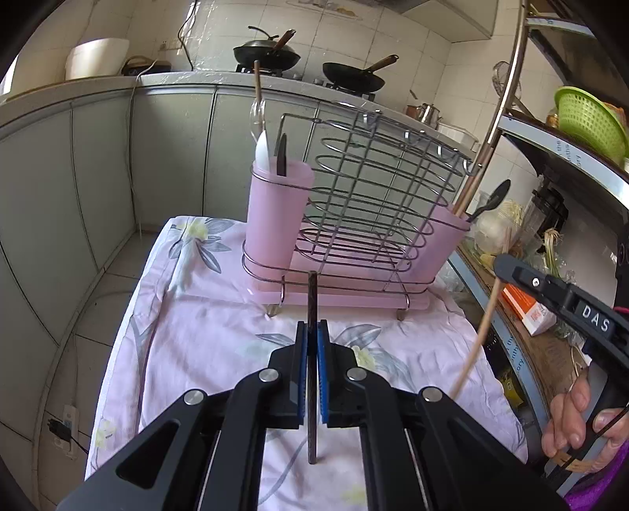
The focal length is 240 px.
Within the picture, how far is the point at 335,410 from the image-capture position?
0.066 m

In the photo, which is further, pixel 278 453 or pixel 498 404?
pixel 498 404

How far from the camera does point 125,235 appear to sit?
881 millimetres

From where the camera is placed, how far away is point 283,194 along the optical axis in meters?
0.215

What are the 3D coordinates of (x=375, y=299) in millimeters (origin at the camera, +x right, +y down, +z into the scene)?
(82, 43, 312)

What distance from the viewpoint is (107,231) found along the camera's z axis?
714 mm

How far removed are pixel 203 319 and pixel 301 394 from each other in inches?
8.32

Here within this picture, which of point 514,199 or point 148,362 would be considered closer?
point 148,362

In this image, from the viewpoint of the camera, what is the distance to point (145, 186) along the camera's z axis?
0.840 m

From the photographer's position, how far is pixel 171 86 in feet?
1.949

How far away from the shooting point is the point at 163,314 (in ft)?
0.755

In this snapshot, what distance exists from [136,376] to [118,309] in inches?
29.18

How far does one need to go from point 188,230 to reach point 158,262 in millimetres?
80

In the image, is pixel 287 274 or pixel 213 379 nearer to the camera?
pixel 213 379

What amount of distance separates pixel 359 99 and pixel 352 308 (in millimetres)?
794

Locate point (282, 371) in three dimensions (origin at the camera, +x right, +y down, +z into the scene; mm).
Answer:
(-11, 39, 83)

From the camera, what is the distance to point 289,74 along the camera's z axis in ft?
3.417
